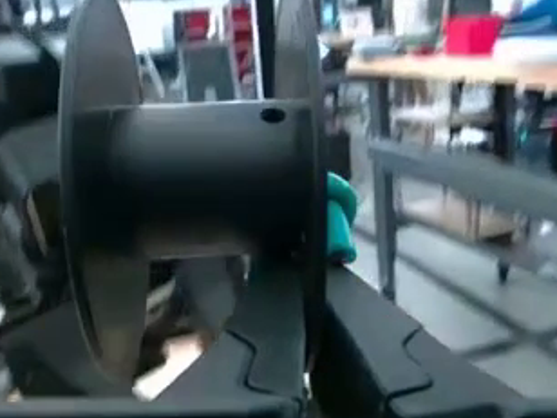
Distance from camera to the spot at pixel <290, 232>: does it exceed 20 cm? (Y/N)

N.

